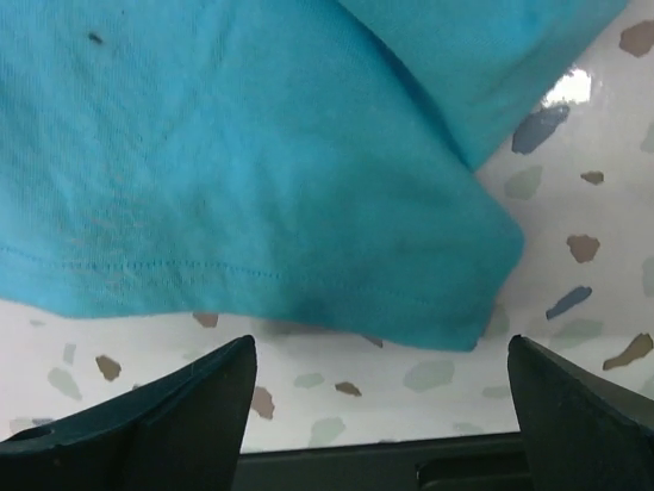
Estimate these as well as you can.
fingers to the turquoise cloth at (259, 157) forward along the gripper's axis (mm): 25
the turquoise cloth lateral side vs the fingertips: left
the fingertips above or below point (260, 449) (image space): above
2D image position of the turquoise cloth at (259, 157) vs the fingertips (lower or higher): higher
